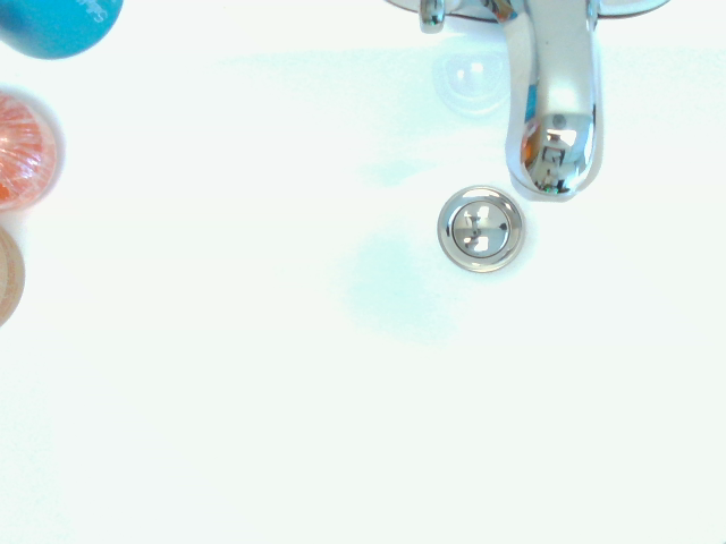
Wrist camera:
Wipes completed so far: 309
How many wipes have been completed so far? So far, 309 wipes have been completed.
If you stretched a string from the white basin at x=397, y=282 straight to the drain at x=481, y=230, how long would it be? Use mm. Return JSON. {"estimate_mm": 72}
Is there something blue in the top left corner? Yes, a blue rounded object.
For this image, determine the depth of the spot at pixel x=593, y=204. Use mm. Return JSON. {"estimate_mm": 496}
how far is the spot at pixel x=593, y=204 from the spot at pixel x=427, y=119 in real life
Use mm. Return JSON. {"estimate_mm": 136}
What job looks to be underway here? No clear task is underway; the camera is just looking down at a sink.
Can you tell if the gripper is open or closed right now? No, no gripper is visible.
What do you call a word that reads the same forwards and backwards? A word that reads the same both ways is called a palindrome.
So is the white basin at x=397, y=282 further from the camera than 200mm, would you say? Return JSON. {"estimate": true}
